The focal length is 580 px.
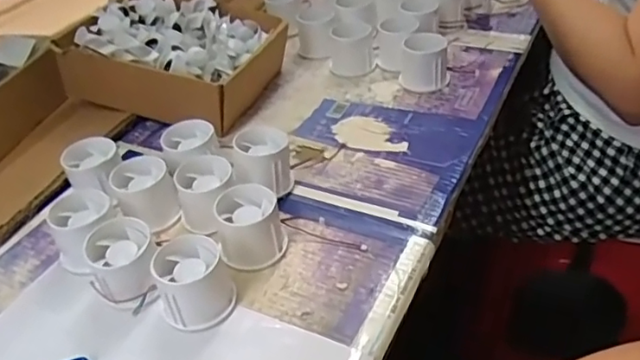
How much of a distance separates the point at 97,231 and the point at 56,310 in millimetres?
73

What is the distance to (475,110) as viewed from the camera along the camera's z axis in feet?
2.070

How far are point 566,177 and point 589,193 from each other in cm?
3.4

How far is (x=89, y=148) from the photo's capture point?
563 mm

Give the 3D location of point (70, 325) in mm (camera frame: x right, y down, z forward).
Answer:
(-194, 113, 447)

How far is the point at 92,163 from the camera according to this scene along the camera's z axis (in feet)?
1.838

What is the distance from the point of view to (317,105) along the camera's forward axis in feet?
2.199

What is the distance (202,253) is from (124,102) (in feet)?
0.931

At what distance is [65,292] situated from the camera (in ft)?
1.559

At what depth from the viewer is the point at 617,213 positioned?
2.433 ft

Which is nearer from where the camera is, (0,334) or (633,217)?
(0,334)

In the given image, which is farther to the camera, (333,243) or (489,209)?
(489,209)

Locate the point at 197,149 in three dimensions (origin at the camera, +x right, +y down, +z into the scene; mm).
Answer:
(-115, -29, 540)

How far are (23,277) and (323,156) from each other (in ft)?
0.968

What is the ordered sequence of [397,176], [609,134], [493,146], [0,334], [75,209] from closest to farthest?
[0,334]
[75,209]
[397,176]
[609,134]
[493,146]

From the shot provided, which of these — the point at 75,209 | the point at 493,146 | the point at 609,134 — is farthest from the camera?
the point at 493,146

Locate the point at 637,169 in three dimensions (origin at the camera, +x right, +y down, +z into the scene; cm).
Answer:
(40.1, -1.4, 72.5)

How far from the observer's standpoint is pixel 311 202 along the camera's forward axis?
1.754ft

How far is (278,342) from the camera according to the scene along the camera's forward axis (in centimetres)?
42.2

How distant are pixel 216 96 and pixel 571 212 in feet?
1.596

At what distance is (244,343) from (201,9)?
1.510 ft

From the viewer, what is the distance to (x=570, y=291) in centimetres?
92.7

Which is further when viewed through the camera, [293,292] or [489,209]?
[489,209]
